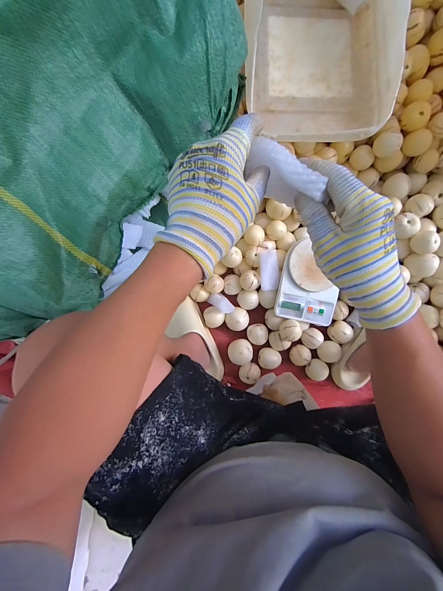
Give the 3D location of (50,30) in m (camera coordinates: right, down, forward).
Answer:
(-0.224, -0.346, 0.331)

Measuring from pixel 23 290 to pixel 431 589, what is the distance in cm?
50.5

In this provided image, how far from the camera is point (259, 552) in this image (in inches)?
7.52

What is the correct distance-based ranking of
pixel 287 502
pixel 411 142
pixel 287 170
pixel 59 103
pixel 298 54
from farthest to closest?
pixel 411 142 → pixel 298 54 → pixel 59 103 → pixel 287 502 → pixel 287 170

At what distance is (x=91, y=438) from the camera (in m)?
0.208

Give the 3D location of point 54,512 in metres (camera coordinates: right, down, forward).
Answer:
(-0.128, 0.166, 0.195)

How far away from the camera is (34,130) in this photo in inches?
14.27

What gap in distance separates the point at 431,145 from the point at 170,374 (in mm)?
793

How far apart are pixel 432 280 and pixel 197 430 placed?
722 millimetres

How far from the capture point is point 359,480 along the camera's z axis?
0.278 m

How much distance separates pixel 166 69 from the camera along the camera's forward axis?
0.384 meters

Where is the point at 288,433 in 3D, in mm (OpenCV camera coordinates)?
(99, 204, 376)

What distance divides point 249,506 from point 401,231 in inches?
25.85

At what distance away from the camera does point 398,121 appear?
1.946 ft

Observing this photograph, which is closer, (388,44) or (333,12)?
(388,44)

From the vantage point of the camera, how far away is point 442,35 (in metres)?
0.563

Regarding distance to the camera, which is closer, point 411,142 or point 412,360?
point 412,360

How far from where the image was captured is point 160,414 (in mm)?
318

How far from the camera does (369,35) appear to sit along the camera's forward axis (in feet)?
1.769

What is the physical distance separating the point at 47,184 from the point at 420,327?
0.512m

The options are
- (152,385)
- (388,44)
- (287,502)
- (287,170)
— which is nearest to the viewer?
(287,170)

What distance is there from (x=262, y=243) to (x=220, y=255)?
0.469 meters

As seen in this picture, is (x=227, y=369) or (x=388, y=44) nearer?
(x=388, y=44)
